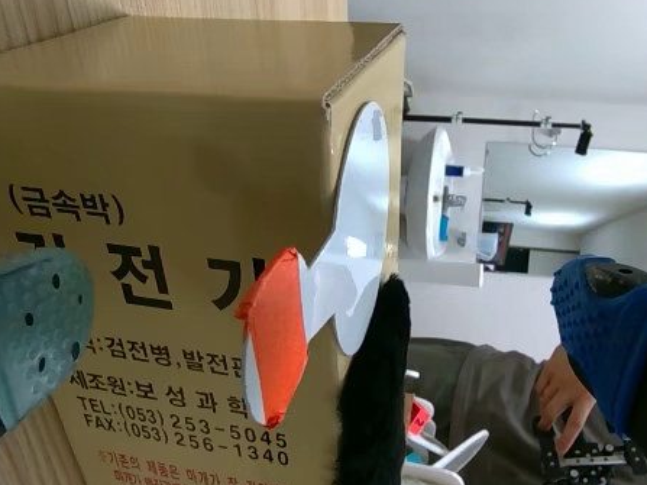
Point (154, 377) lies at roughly 0.17m from the camera.
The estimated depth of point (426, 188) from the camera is 2.21m.
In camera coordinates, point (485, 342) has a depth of 2.43m.
